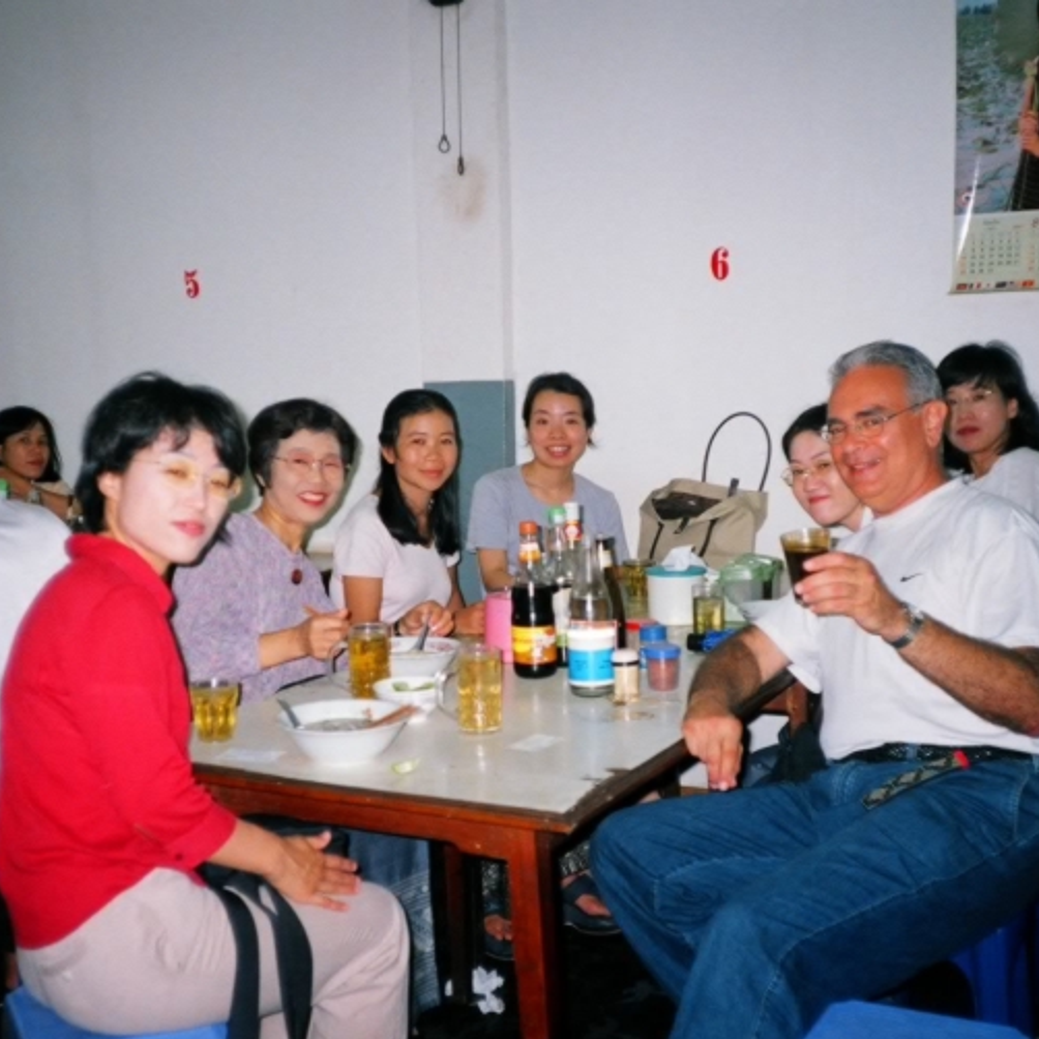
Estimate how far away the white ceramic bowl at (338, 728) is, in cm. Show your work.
Opposite edges: (288, 724), (408, 717)
Real span ≈ 21.1 cm
Apparent span = sqrt((408 - 288)^2 + (724 - 717)^2) = 120 px
Focal length ≈ 1100 px
Depth = focal length * real span / apparent span = 1100 * 21.1 / 120 = 193.4 cm
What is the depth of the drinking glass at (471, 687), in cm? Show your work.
Opposite edges: (471, 640), (471, 734)
Real span ≈ 18.2 cm
Apparent span = 734 - 640 = 94 px
Depth = focal length * real span / apparent span = 1100 * 18.2 / 94 = 213.0 cm
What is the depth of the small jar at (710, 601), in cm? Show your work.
Opposite edges: (704, 575), (705, 634)
Real span ≈ 15.4 cm
Apparent span = sqrt((705 - 704)^2 + (634 - 575)^2) = 59 px
Depth = focal length * real span / apparent span = 1100 * 15.4 / 59 = 287.1 cm
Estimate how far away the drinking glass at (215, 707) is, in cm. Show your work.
Opposite edges: (215, 679), (215, 741)
Real span ≈ 12.1 cm
Apparent span = 741 - 679 = 62 px
Depth = focal length * real span / apparent span = 1100 * 12.1 / 62 = 214.7 cm
